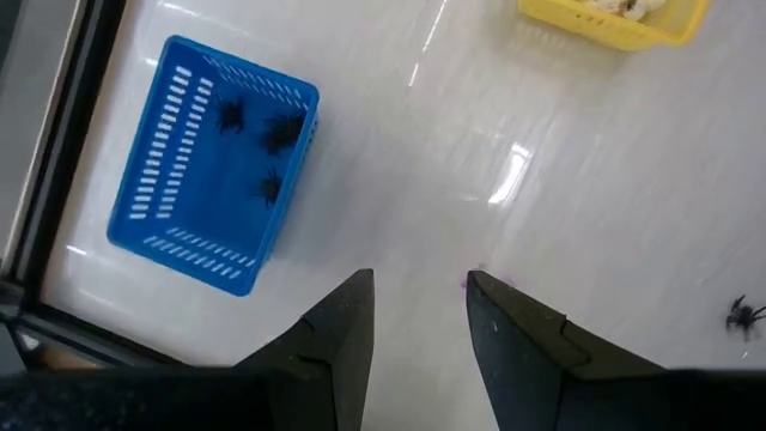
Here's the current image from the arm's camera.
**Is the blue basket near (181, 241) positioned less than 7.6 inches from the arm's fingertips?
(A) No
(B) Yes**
A

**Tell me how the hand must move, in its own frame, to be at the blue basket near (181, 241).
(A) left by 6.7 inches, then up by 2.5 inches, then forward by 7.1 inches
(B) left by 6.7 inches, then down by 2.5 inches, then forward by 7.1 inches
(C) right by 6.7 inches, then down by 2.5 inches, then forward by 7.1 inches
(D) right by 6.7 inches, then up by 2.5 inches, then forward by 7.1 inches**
B

